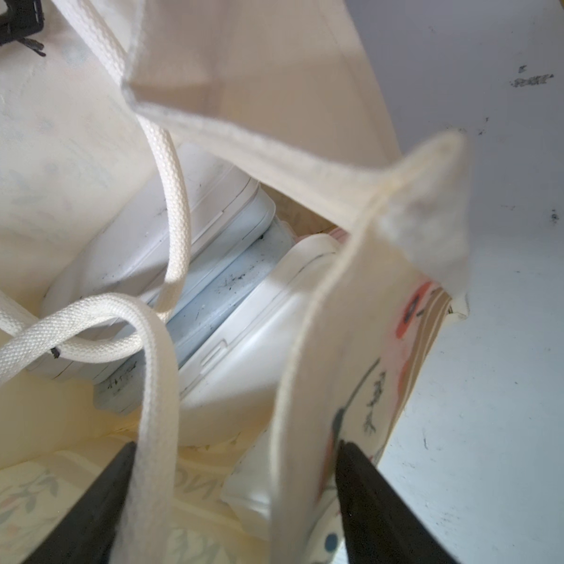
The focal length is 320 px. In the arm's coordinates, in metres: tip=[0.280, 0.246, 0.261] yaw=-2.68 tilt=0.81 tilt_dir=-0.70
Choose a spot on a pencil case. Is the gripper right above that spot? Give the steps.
Pencil case: pixel (230, 293)
Spot straight below the gripper: (338, 397)
Offset right in the picture ≈ -0.046 m
Offset up in the picture ≈ 0.070 m
Picture right, in the arm's axes = (cos(yaw), sin(yaw)) = (cos(-2.68), sin(-2.68)) = (-0.895, -0.445)
Picture up, in the arm's axes = (-sin(yaw), cos(yaw)) = (0.445, -0.895)
Move = offset right × picture right + offset up × picture up = -0.046 × (-0.895, -0.445) + 0.070 × (0.445, -0.895) = (0.072, -0.042) m
New position = tip + move = (0.280, 0.246) + (0.072, -0.042) = (0.352, 0.204) m
Distance to move = √(0.072² + (-0.042)²) = 0.083 m
Lined up (within 0.02 m)? 0.083 ≥ 0.02, so no
